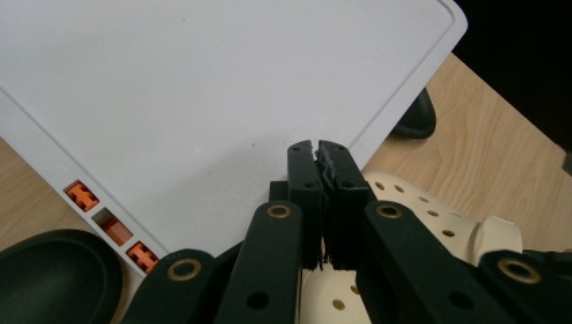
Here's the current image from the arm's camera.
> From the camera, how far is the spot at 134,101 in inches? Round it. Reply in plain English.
In camera coordinates, the spot at 134,101 has a depth of 4 in.
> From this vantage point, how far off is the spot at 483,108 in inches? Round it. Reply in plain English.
The spot at 483,108 has a depth from the camera of 18 in.
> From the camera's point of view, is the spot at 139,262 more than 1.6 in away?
yes
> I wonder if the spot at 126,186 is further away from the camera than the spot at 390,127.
no
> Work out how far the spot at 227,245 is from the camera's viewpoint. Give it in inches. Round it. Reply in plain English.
The spot at 227,245 appears at a camera distance of 4 in.
